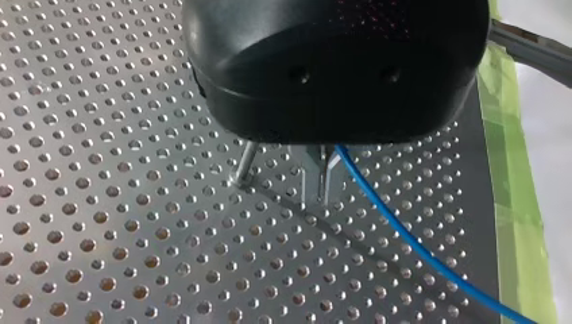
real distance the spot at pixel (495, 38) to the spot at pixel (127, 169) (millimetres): 469
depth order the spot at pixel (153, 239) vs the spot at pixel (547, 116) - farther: spot at pixel (547, 116)
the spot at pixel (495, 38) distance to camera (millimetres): 519
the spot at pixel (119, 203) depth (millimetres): 277
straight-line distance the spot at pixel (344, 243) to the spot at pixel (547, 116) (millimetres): 309
